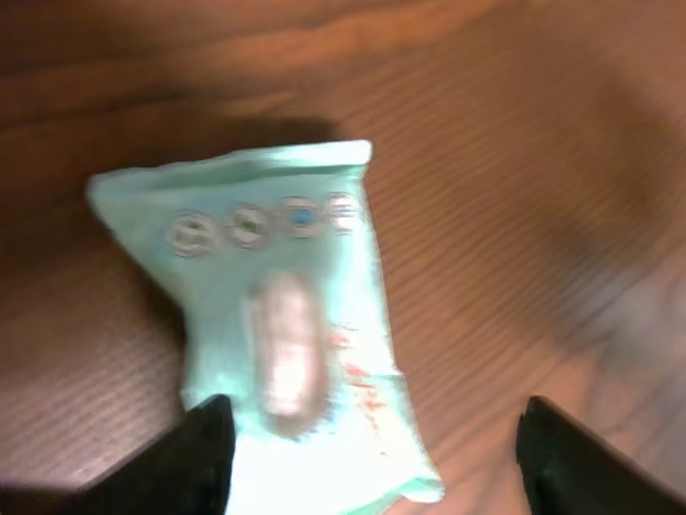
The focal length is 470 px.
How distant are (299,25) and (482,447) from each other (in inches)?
7.43

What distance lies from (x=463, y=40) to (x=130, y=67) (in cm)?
13.3

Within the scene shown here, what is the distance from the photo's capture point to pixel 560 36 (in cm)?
22.3

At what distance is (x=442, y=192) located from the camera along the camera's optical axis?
19.2cm

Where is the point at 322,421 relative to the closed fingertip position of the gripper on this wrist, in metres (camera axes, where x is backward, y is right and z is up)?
(-0.037, -0.011, -0.013)

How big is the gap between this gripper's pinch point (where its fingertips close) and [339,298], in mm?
48

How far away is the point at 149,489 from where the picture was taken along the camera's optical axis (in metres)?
0.069

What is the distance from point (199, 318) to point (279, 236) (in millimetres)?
30

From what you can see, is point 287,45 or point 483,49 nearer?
point 287,45

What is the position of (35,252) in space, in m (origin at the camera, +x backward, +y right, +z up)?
(-0.133, -0.085, 0.001)

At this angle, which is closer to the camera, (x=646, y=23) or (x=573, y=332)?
(x=573, y=332)

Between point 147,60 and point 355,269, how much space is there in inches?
3.54

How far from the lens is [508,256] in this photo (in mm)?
209

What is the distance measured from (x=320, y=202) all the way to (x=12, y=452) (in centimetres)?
10.9

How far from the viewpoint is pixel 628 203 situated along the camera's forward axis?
249mm

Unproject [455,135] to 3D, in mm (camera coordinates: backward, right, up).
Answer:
(-195, 48, 52)

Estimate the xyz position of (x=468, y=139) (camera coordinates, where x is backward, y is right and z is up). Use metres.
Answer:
(-0.198, 0.055, 0.051)

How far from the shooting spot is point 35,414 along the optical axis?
134mm

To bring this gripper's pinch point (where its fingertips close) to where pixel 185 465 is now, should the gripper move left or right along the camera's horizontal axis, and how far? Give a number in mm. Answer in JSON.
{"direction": "left", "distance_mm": 32}

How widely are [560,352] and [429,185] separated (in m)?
0.113

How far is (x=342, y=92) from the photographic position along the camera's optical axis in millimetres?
172

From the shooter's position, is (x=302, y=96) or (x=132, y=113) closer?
(x=132, y=113)

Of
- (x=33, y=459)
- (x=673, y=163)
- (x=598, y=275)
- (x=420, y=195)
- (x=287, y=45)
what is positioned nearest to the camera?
(x=33, y=459)

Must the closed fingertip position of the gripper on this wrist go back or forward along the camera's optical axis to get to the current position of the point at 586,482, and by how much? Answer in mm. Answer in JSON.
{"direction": "back", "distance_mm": 34}

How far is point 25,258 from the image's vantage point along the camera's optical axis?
5.21 inches

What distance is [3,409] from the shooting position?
0.131 m

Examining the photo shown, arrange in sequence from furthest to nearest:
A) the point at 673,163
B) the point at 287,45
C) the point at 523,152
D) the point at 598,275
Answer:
the point at 673,163 > the point at 598,275 > the point at 523,152 > the point at 287,45
